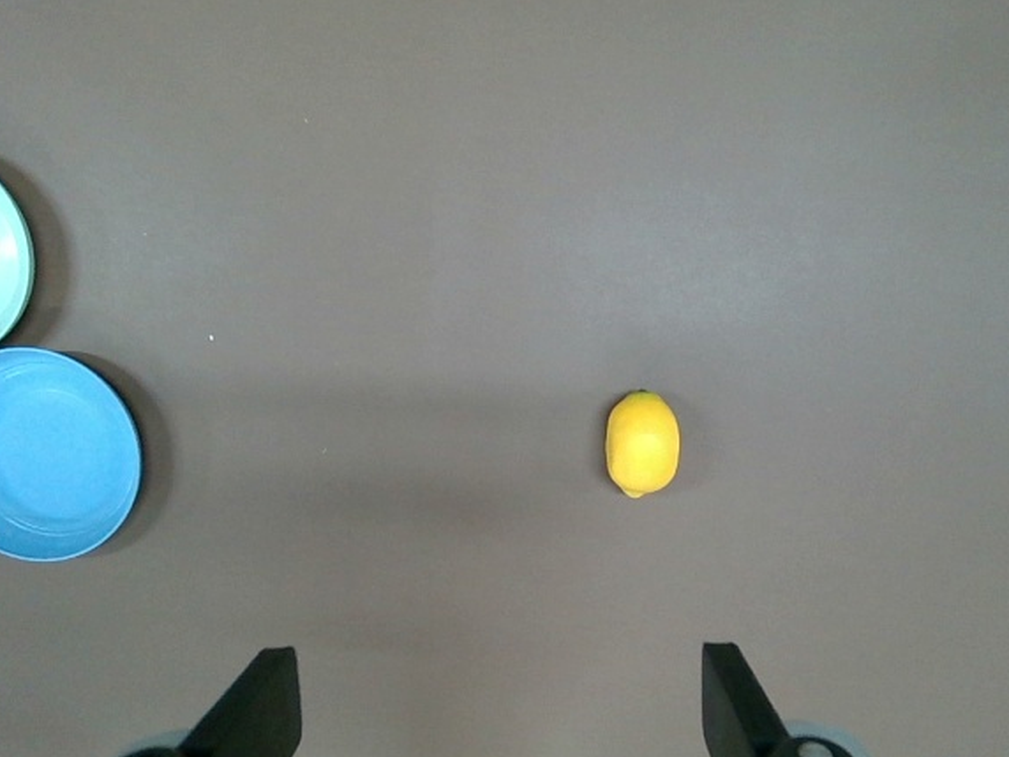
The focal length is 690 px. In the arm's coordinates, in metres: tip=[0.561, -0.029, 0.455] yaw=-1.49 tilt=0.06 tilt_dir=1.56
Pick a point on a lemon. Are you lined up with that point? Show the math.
Lemon: at (641, 440)
Spot straight below the gripper: (558, 418)
Error right in the image ≈ 0.068 m
Error up in the image ≈ -0.011 m
Image right, in the arm's axes = (cos(yaw), sin(yaw)) = (cos(-1.49), sin(-1.49)) = (0.081, -0.997)
Image up, in the arm's axes = (-sin(yaw), cos(yaw)) = (0.997, 0.081)
Move = error right · image right + error up · image up = 0.068 · (0.081, -0.997) + (-0.011) · (0.997, 0.081) = (-0.005, -0.069) m
New position = tip + move = (0.561, -0.029) + (-0.005, -0.069) = (0.556, -0.098) m
Distance to move = √((-0.005)² + (-0.069)²) = 0.069 m
Lined up (within 0.02 m)? 0.069 ≥ 0.02, so no
